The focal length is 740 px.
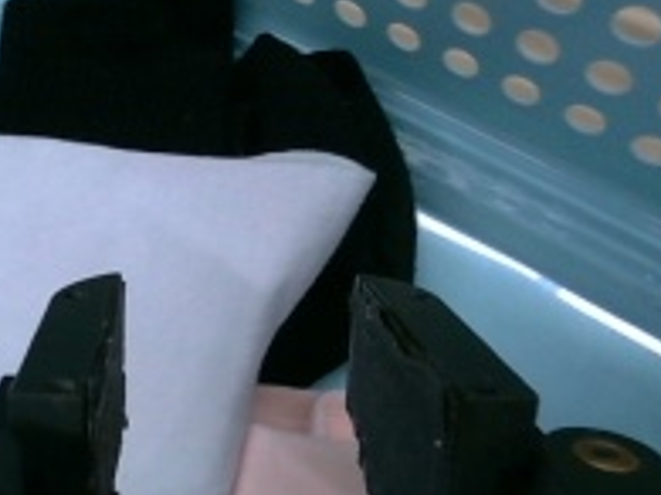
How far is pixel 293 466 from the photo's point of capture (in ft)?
0.474

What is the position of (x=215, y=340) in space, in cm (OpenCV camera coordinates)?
(-2.3, 1.9, 14.6)

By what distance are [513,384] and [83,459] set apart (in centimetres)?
4.2

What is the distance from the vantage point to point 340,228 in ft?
0.517

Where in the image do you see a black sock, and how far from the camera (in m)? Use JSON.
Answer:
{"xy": [171, 69], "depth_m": 0.190}

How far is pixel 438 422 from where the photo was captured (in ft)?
0.247

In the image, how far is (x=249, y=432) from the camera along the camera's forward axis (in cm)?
14.8

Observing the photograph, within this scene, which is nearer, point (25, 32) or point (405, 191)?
point (405, 191)

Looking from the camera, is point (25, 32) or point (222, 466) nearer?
point (222, 466)

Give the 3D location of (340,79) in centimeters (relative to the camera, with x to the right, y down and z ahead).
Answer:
(0.2, -4.0, 18.5)

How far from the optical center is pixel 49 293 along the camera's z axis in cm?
15.2

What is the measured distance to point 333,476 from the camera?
14.3 centimetres

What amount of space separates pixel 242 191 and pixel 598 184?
88 mm

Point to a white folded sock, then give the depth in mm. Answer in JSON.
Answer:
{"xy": [18, 303], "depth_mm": 153}

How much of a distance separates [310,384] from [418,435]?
0.282 feet

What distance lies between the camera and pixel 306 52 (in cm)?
21.1

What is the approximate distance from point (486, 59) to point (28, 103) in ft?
0.376

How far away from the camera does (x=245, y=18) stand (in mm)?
211
